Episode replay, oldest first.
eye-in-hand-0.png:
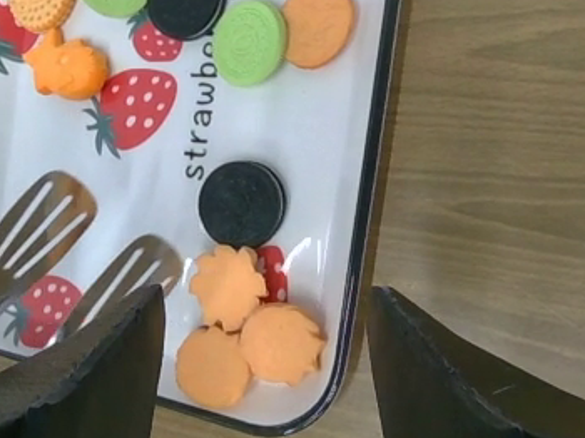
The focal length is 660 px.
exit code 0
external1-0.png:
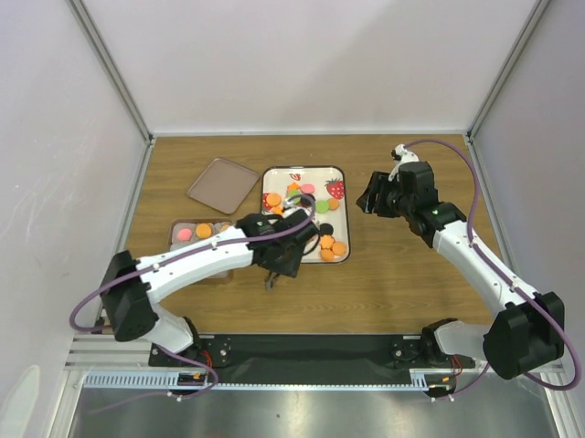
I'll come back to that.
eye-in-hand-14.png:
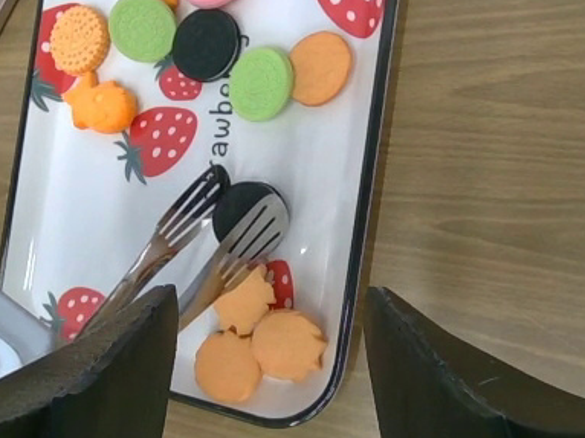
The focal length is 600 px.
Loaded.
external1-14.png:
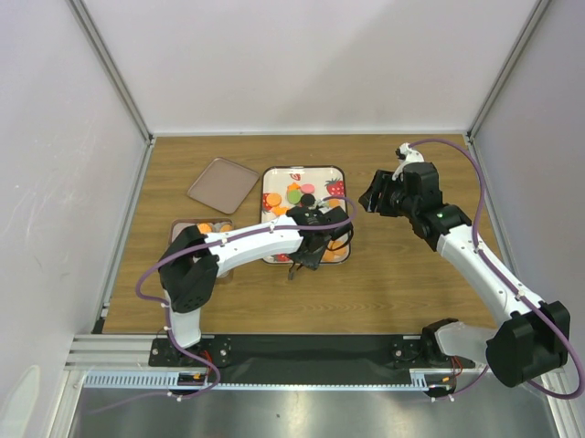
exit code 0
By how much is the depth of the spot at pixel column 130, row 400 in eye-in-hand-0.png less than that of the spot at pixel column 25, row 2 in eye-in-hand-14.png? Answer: 33.7 centimetres
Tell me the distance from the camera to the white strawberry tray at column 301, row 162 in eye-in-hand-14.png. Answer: 34.7 centimetres
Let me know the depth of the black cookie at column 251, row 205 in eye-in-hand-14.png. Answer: 34.1 centimetres
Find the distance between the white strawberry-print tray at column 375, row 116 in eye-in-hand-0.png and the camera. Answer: 30.7 centimetres
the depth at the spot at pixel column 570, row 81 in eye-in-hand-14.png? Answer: 30.1 centimetres
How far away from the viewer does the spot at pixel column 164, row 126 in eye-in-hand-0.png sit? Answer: 36.2 centimetres
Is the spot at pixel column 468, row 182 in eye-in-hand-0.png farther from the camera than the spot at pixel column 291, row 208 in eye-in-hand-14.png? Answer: no
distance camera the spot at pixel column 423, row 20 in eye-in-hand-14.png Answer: 33.2 centimetres
